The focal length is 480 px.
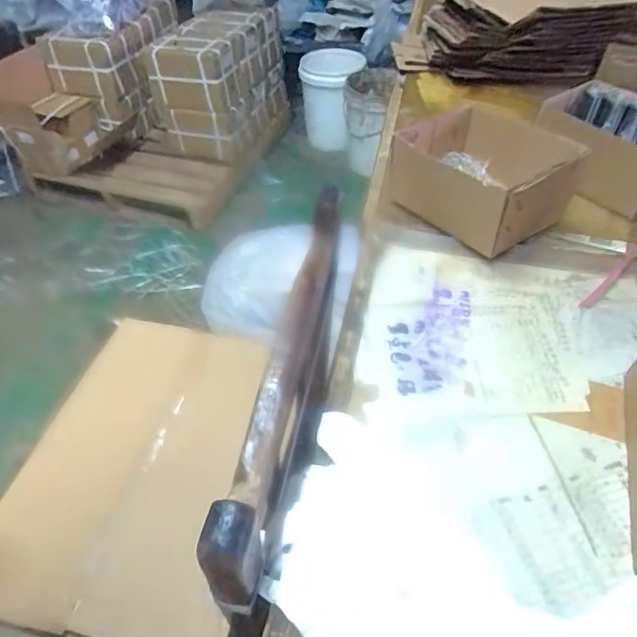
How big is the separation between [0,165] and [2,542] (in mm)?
2097

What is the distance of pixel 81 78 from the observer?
209.9 cm

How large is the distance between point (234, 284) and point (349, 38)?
162.2cm

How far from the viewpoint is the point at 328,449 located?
41.2 cm

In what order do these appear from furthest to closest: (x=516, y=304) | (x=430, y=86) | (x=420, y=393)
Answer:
(x=430, y=86), (x=516, y=304), (x=420, y=393)

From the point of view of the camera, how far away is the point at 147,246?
6.375 feet

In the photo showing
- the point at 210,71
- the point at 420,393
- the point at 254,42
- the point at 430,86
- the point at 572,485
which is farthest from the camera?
the point at 254,42

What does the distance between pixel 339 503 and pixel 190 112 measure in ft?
6.75

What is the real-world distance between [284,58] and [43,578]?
2.46 m

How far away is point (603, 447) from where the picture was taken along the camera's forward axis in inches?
16.31

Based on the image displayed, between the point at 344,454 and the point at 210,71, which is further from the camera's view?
the point at 210,71

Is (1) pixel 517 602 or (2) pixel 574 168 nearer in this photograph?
(1) pixel 517 602

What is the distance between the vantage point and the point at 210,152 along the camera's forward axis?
2173mm

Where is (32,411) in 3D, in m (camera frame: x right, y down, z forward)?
(-1.031, 0.335, 1.726)

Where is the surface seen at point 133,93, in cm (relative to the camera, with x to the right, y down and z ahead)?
(-84.4, -102.9, 218.8)

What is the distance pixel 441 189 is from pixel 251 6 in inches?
79.45

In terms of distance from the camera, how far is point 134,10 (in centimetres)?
213.0

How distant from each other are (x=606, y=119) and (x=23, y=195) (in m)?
2.30

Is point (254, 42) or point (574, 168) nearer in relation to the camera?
point (574, 168)

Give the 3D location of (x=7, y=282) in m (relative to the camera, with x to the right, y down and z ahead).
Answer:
(-1.226, -0.143, 1.889)

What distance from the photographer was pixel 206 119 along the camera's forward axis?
6.702 feet

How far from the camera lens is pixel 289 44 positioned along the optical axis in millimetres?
2392

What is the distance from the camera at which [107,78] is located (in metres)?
2.12
